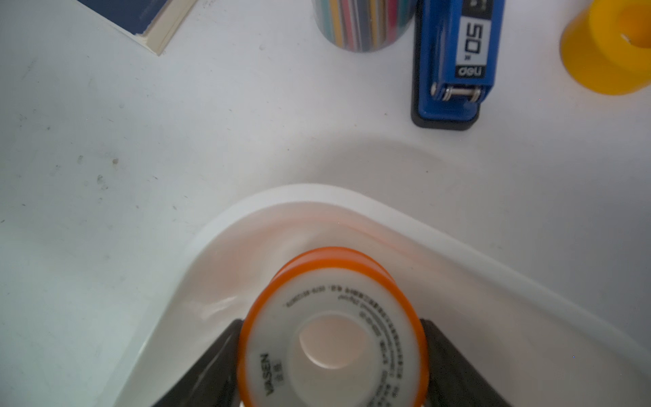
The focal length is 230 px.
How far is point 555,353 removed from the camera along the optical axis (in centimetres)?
11.4

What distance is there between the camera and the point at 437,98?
11.9 centimetres

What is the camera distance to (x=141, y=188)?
5.94 inches

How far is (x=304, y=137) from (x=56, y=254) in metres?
0.179

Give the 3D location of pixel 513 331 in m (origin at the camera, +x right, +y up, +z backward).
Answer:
(0.096, -0.062, -0.117)

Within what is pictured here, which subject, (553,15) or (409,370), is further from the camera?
(553,15)

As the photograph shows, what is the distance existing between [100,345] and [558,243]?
0.272m

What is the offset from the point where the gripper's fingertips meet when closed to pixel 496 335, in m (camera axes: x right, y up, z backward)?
(0.087, -0.014, -0.023)

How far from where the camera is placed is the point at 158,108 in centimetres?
15.8

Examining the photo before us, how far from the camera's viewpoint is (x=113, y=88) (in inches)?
6.43

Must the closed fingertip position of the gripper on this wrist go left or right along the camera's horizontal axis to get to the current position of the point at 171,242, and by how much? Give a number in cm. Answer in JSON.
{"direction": "left", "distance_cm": 9.9}

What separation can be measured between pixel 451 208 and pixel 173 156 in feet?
0.582

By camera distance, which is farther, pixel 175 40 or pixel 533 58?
pixel 175 40

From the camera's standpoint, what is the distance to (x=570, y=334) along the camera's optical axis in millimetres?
114

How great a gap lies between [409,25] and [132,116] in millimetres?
197

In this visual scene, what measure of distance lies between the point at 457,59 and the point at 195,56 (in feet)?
0.546

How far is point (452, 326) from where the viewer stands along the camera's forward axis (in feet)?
0.390

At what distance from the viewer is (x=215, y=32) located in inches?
6.37

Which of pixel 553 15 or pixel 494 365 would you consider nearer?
pixel 494 365

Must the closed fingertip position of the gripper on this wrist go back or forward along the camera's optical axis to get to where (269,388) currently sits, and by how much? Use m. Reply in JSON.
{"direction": "back", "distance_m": 0.025}

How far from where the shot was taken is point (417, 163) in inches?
5.37

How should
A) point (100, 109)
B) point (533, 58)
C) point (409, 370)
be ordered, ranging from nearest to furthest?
point (409, 370)
point (533, 58)
point (100, 109)

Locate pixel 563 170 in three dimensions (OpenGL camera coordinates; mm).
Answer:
(133, 17, -128)

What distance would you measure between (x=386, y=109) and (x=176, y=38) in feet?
0.517

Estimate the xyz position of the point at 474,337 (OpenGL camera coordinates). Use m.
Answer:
(0.076, -0.065, -0.117)

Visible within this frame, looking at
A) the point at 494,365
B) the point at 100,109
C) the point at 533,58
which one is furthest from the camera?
the point at 100,109

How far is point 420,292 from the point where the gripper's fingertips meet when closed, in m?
0.057
